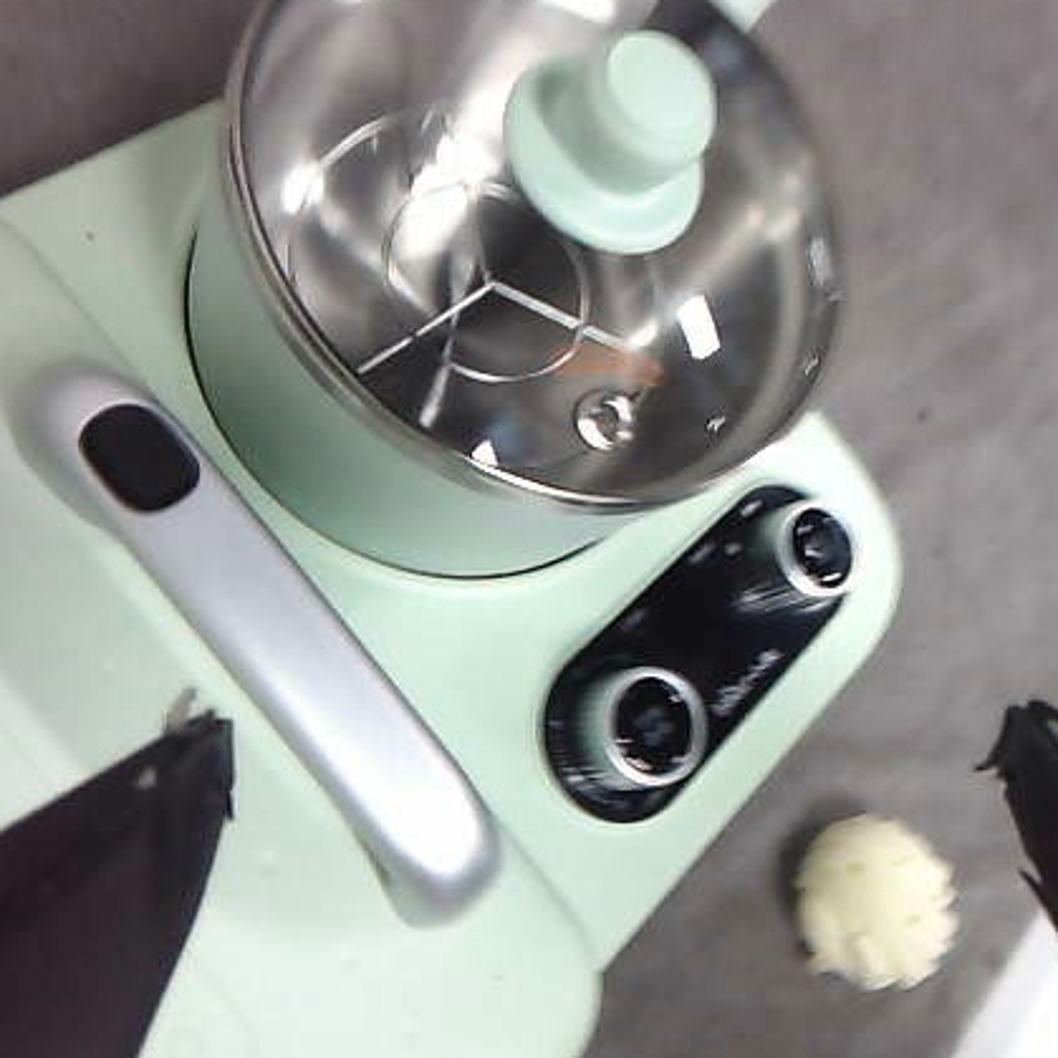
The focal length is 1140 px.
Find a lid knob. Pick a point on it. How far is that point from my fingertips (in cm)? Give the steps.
Where the fingertips would meet: pixel (631, 743), depth ≈ 12.3 cm
Lid knob: pixel (607, 124), depth ≈ 23.8 cm
Ahead = object depth - fingertip depth = 23.8 - 12.3 = 11.5 cm
Right of the fingertips ≈ -0.4 cm
Down from the fingertips ≈ -10.1 cm
Distance = sqrt(ahead^2 + right^2 + down^2) = sqrt(11.5^2 + (-0.4)^2 + (-10.1)^2) = 15.3 cm
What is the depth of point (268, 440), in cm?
28.7
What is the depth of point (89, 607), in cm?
25.2
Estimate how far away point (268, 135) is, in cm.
25.4
